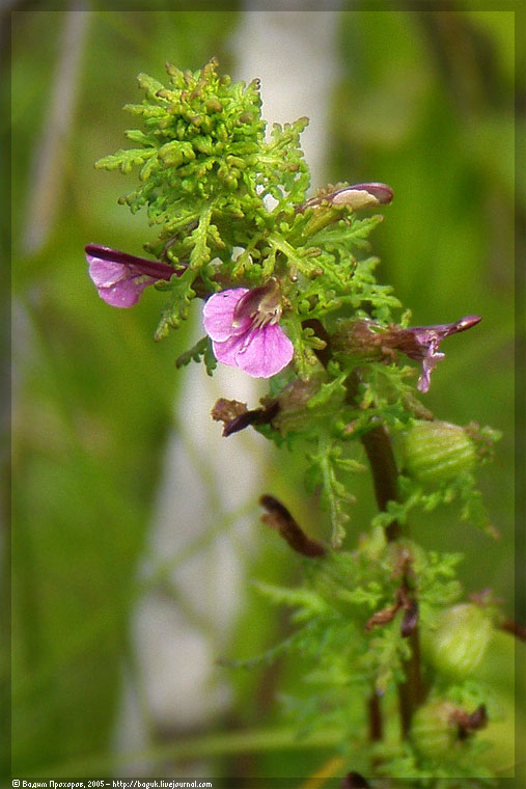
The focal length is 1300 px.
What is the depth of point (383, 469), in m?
0.177
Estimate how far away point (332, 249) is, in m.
0.165
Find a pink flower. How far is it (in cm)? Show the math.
Location: (248, 329)
Opposite edges: (225, 291), (275, 374)
Size in the image = √((275 - 225)² + (374 - 291)²) = 97 px
Actual size ≈ 1.2 cm
Depth = focal length · actual size / size in the image = 1300 · 1.2 / 97 = 16.1 cm
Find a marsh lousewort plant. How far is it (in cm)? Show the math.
Location: (320, 413)
Opposite edges: (169, 65), (454, 777)
Size in the image = √((454 - 169)² + (777 - 65)²) = 767 px
Actual size ≈ 9.9 cm
Depth = focal length · actual size / size in the image = 1300 · 9.9 / 767 = 16.8 cm
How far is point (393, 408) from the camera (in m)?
0.165
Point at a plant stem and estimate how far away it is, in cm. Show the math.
Location: (393, 531)
Opposite edges: (378, 428), (406, 736)
Size in the image = √((406 - 378)² + (736 - 428)²) = 309 px
Actual size ≈ 4.2 cm
Depth = focal length · actual size / size in the image = 1300 · 4.2 / 309 = 17.7 cm
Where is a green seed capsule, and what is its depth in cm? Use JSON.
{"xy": [437, 452], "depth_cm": 17.5}
